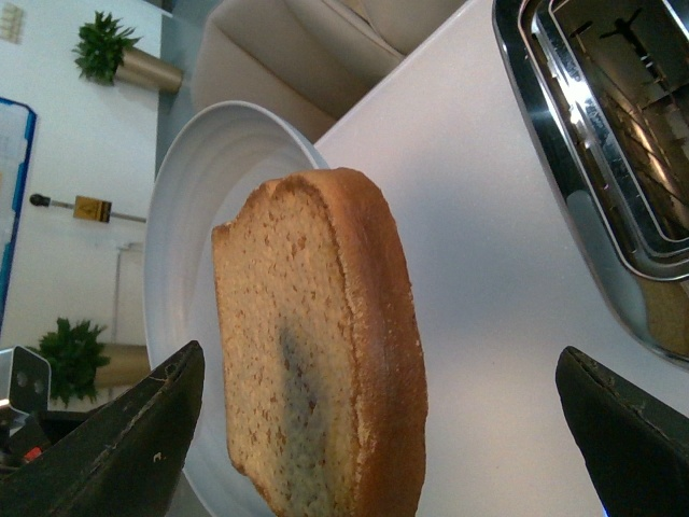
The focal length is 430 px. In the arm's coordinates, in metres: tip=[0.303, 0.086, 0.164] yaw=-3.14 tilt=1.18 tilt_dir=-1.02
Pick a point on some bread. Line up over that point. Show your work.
Bread: pixel (313, 344)
Going straight down, the gripper lands at: (378, 359)
Offset right in the picture ≈ -0.021 m
Offset up in the picture ≈ 0.006 m
Picture right, in the arm's axes = (cos(yaw), sin(yaw)) = (cos(-3.14), sin(-3.14)) = (-1.000, -0.002)
Picture up, in the arm's axes = (-sin(yaw), cos(yaw)) = (0.002, -1.000)
Move = offset right · picture right + offset up · picture up = -0.021 · (-1.000, -0.002) + 0.006 · (0.002, -1.000) = (0.021, -0.006) m
New position = tip + move = (0.303, 0.086) + (0.021, -0.006) = (0.324, 0.080) m
Distance to move = √(0.021² + (-0.006)²) = 0.022 m
Lined up before moving (within 0.02 m)? 0.022 ≥ 0.02, so no
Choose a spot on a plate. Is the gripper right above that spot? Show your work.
Plate: pixel (188, 237)
Going straight down, the gripper lands at: (378, 359)
Offset right in the picture ≈ -0.179 m
Offset up in the picture ≈ 0.098 m
Picture right, in the arm's axes = (cos(yaw), sin(yaw)) = (cos(-3.14), sin(-3.14)) = (-1.000, -0.002)
Picture up, in the arm's axes = (-sin(yaw), cos(yaw)) = (0.002, -1.000)
Move = offset right · picture right + offset up · picture up = -0.179 · (-1.000, -0.002) + 0.098 · (0.002, -1.000) = (0.179, -0.098) m
New position = tip + move = (0.303, 0.086) + (0.179, -0.098) = (0.482, -0.012) m
Distance to move = √(0.179² + (-0.098)²) = 0.204 m
Lined up (within 0.02 m)? 0.204 ≥ 0.02, so no
